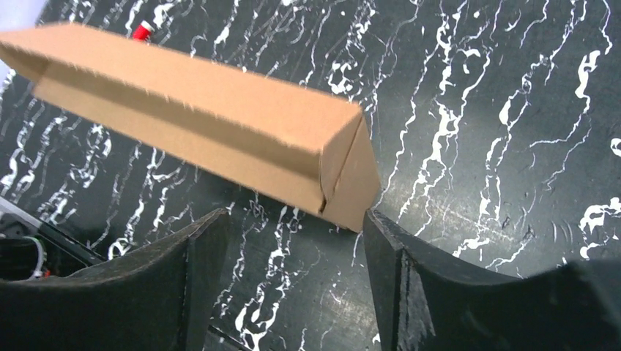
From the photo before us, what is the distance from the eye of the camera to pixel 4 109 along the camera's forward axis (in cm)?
53.2

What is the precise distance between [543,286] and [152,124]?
0.783ft

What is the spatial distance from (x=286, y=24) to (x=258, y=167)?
291mm

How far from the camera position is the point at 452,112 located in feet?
1.119

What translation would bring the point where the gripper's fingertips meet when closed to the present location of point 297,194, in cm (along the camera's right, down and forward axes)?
(0.0, -0.8, 4.8)

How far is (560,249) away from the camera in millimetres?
291

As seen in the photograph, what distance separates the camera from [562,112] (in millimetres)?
313

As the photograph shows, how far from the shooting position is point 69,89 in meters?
0.241

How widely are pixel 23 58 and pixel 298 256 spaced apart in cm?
29.1

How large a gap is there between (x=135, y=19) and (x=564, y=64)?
57.8 centimetres

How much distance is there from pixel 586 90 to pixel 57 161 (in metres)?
0.682

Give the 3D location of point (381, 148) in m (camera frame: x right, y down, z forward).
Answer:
(0.079, -0.033, 0.353)

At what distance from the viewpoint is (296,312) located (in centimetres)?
34.2

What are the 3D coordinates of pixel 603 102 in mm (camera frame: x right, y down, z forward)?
(284, -75, 306)

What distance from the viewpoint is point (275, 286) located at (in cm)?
35.3

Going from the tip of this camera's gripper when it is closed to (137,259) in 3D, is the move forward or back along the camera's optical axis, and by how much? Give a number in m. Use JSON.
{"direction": "back", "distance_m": 0.064}

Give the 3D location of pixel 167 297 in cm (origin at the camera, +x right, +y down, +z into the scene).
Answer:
(-3.8, 3.1, 8.3)

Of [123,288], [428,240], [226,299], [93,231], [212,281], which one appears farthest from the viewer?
[93,231]

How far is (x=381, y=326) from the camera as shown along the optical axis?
11.4cm

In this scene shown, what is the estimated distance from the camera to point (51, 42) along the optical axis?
22.0 cm

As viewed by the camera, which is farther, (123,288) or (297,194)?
(297,194)

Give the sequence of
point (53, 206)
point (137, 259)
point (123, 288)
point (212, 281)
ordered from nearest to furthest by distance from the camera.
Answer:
1. point (123, 288)
2. point (137, 259)
3. point (212, 281)
4. point (53, 206)

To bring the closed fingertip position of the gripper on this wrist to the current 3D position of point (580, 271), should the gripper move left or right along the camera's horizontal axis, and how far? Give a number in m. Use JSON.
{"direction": "right", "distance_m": 0.038}

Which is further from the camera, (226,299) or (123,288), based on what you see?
(226,299)

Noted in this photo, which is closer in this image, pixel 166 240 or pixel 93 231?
pixel 166 240

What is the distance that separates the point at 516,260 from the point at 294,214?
0.228 m

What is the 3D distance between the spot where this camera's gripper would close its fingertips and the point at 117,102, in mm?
175
